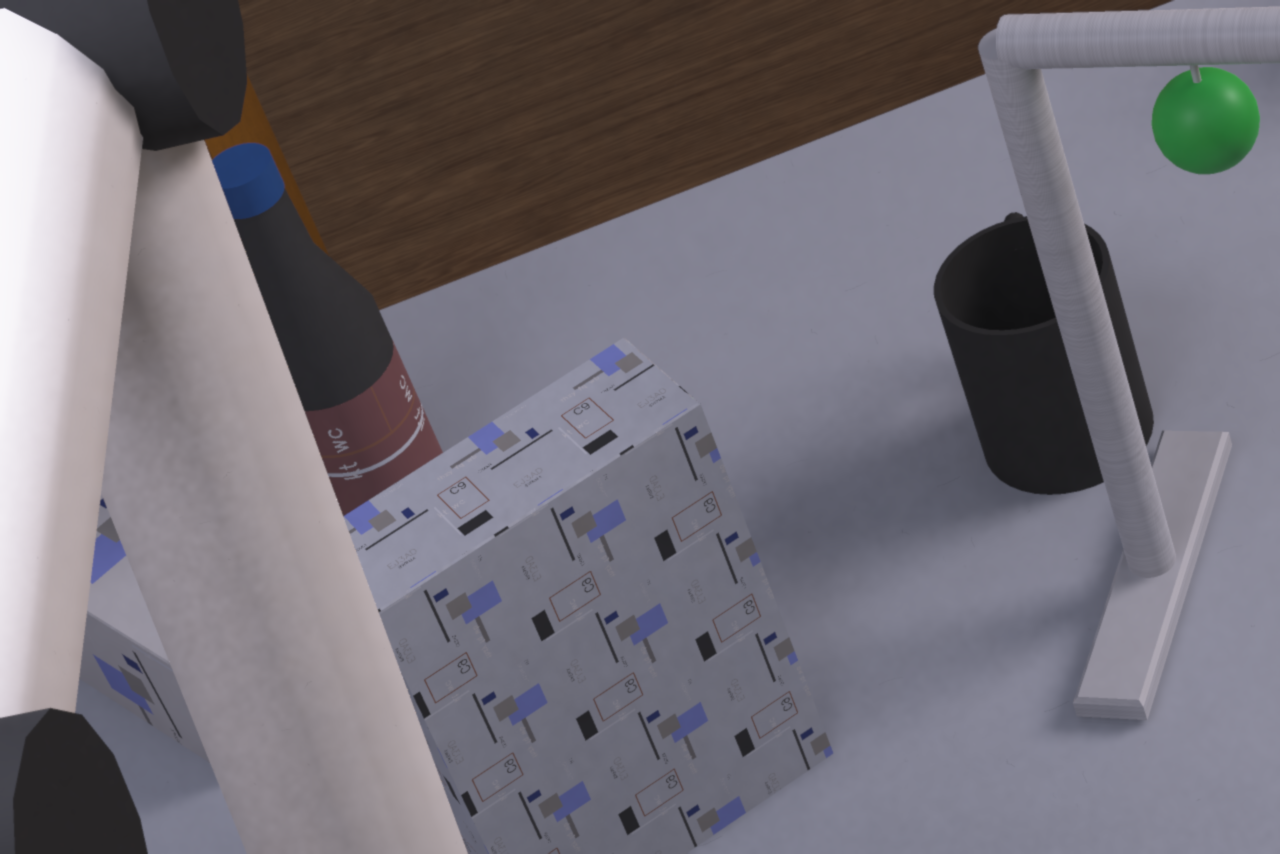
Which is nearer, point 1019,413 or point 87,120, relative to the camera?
point 87,120

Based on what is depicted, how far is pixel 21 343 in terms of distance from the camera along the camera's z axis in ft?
3.25

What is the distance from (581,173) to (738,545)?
6.386 feet

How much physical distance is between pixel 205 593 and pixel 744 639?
375 millimetres

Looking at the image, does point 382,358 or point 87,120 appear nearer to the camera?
point 87,120

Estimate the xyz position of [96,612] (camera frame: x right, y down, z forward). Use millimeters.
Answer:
(-240, 82, 1633)

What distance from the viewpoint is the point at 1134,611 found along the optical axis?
1537 mm

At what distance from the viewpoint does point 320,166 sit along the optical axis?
11.528 ft

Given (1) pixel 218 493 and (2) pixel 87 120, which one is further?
(1) pixel 218 493

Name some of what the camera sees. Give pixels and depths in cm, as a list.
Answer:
- mug [1027, 362]: 156.8 cm

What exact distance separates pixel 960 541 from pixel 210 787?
0.35m

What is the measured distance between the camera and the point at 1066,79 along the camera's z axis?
183.4cm

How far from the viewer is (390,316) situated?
1.85m

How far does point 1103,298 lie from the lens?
1.46 m

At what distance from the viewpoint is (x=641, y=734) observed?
1.48 m

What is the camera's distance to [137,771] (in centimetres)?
166.1

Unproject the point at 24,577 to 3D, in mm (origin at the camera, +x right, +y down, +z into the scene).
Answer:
(-158, 39, 951)

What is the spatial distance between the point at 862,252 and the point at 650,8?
70.72 inches
